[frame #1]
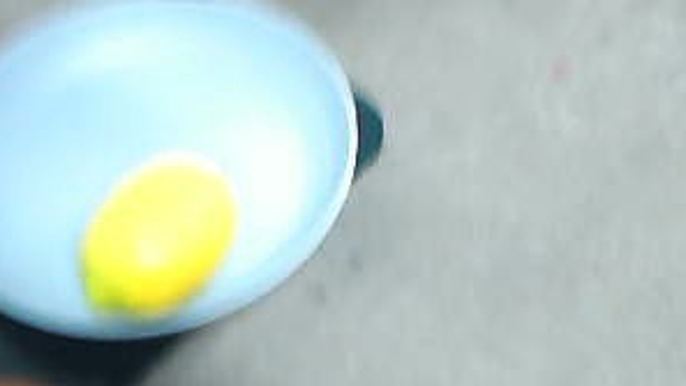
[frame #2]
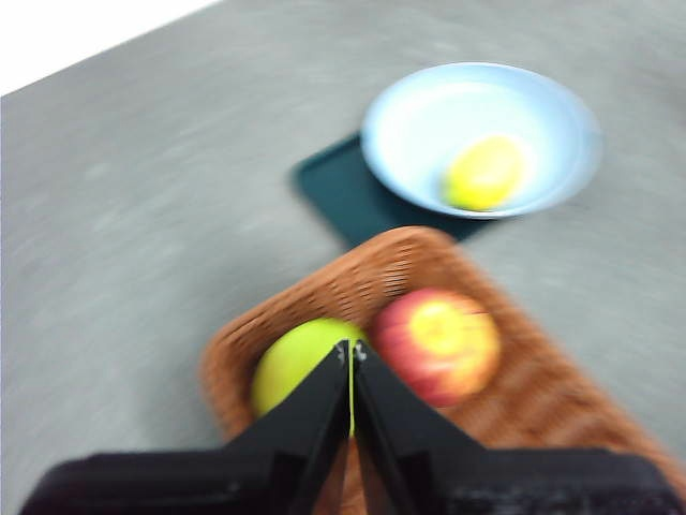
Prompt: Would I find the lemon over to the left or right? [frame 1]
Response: left

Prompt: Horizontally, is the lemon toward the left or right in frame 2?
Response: right

